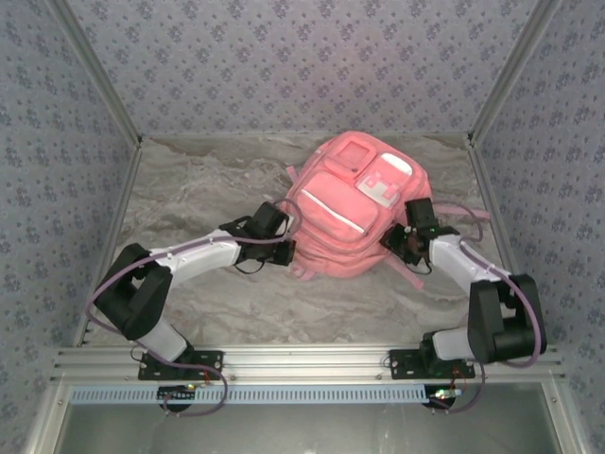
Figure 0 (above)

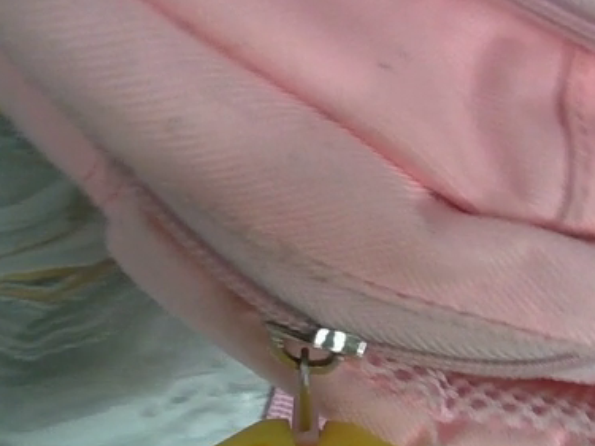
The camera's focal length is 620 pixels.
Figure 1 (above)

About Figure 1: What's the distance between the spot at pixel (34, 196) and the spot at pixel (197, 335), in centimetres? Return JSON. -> {"value_cm": 4.5}
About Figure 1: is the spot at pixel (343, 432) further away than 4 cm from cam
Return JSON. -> {"value": true}
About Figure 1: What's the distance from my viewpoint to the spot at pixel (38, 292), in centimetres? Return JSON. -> {"value_cm": 12.8}
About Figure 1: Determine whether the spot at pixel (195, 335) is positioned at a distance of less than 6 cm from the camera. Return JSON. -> {"value": false}
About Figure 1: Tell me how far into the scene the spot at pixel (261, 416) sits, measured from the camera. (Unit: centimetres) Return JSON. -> {"value_cm": 14.2}
